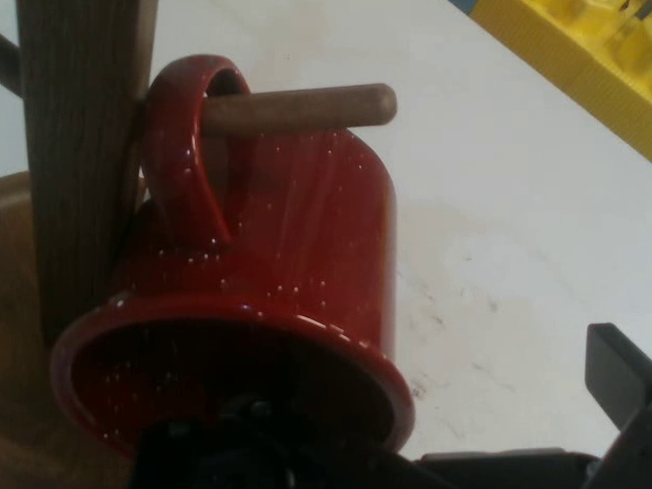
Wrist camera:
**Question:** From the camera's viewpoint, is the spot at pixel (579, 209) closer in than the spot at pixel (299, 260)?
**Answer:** No

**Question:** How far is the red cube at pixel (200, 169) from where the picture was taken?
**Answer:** I can't spot any red cube.

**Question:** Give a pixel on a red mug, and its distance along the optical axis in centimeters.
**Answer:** (295, 278), 15.4 centimetres

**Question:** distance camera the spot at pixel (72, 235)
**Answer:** 17.7 centimetres

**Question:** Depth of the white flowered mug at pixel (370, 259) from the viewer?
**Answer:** I can't find the white flowered mug in this picture.

